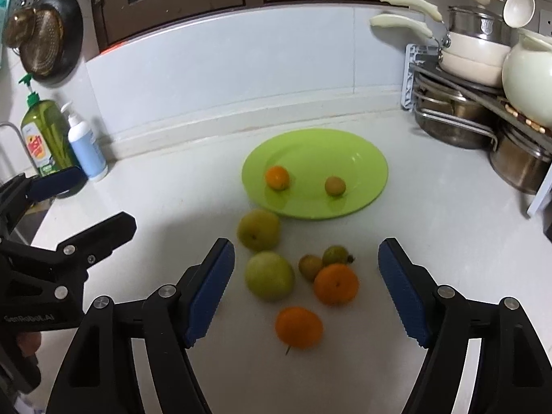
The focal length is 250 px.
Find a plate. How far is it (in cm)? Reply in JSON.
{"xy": [313, 155], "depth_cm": 42.5}
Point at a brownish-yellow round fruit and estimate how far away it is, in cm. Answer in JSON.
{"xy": [335, 185], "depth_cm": 33.1}
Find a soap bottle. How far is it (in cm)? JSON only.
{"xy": [97, 171], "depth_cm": 40.2}
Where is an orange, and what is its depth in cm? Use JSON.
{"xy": [335, 282], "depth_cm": 20.9}
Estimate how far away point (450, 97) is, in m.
0.38
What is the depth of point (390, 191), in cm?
35.0
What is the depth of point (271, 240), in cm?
26.2
